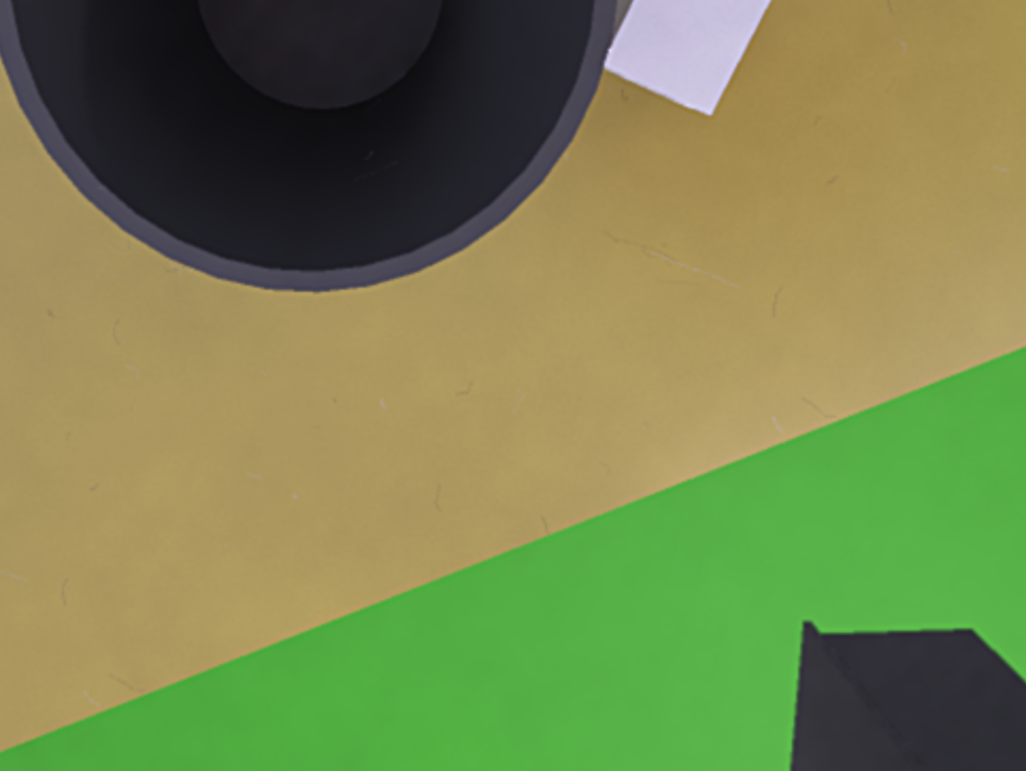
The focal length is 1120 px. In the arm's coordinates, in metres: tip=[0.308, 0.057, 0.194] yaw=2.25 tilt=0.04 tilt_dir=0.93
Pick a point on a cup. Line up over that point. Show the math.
Cup: pixel (303, 3)
Spot straight below the gripper: (312, 235)
Offset right in the image ~ 0.000 m
Offset up in the image ~ 0.051 m
Image right, in the arm's axes = (cos(yaw), sin(yaw)) = (cos(2.25), sin(2.25)) = (-0.628, 0.778)
Image up, in the arm's axes = (-sin(yaw), cos(yaw)) = (-0.778, -0.628)
Move = offset right * image right + offset up * image up = 0.000 * (-0.628, 0.778) + 0.051 * (-0.778, -0.628) = (-0.040, -0.032) m
New position = tip + move = (0.308, 0.057) + (-0.040, -0.032) = (0.268, 0.025) m
Length of the move = sqrt((-0.040)**2 + (-0.032)**2) = 0.051 m
Lined up before the move (within 0.02 m)? 0.051 >= 0.02, so no
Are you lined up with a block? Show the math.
Block: pixel (680, 26)
Spot straight below the gripper: (312, 235)
Offset right in the image ~ 0.074 m
Offset up in the image ~ 0.046 m
Image right, in the arm's axes = (cos(yaw), sin(yaw)) = (cos(2.25), sin(2.25)) = (-0.628, 0.778)
Image up, in the arm's axes = (-sin(yaw), cos(yaw)) = (-0.778, -0.628)
Move = offset right * image right + offset up * image up = 0.074 * (-0.628, 0.778) + 0.046 * (-0.778, -0.628) = (-0.082, 0.029) m
New position = tip + move = (0.308, 0.057) + (-0.082, 0.029) = (0.226, 0.086) m
Length of the move = sqrt((-0.082)**2 + 0.029**2) = 0.087 m
Lined up (within 0.02 m)? 0.087 >= 0.02, so no
